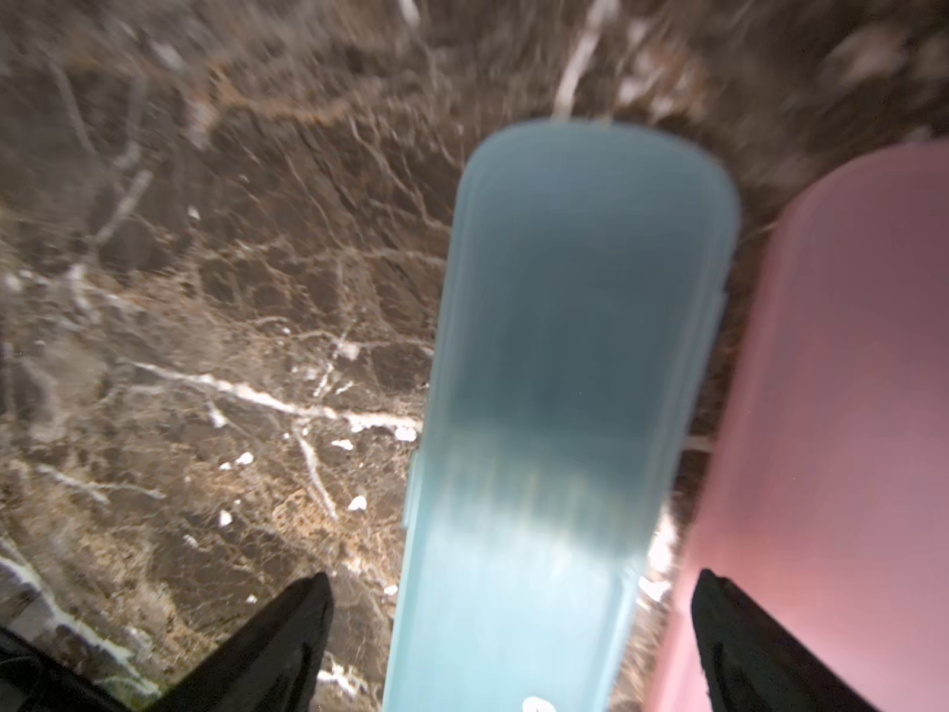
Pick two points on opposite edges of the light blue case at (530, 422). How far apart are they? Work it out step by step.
True size ≈ 8.5 cm
Edges: (428, 405), (680, 448)
Size in pixels = sqrt((680 - 428)^2 + (448 - 405)^2) = 256 px
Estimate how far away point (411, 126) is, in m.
0.130
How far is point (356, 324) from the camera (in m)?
0.146
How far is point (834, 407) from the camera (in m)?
0.113
